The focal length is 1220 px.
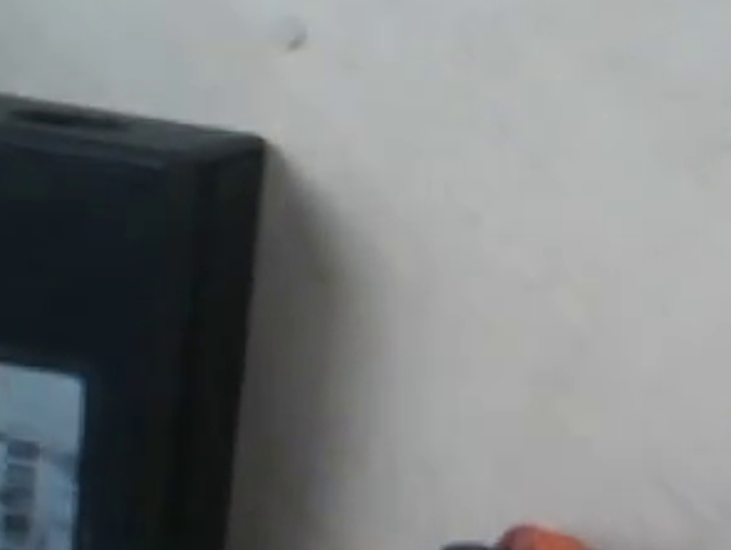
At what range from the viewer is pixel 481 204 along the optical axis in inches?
4.91

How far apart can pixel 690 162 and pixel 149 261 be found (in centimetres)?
5.2

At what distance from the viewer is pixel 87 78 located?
5.23 inches

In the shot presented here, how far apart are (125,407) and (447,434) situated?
0.035 m

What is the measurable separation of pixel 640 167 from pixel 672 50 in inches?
0.46

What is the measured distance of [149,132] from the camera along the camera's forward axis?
12.0 centimetres

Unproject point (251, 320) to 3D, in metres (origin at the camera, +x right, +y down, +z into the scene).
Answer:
(-0.012, 0.005, 0.133)

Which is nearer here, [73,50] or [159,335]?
[159,335]

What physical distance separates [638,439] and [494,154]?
0.109 feet

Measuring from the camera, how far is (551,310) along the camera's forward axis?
0.125 m

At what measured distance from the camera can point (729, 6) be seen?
11.5cm

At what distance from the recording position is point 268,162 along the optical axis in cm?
13.0

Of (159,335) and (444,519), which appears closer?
(159,335)

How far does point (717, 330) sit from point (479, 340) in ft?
0.081

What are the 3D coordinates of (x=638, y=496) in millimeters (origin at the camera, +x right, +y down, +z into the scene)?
(29, 24, 126)

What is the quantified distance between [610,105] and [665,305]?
0.021 m

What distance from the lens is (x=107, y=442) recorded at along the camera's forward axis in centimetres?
11.4

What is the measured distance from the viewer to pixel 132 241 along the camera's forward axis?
0.359 feet

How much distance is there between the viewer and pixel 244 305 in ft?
0.427

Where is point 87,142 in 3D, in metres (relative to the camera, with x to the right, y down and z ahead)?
(-0.024, -0.011, 0.110)
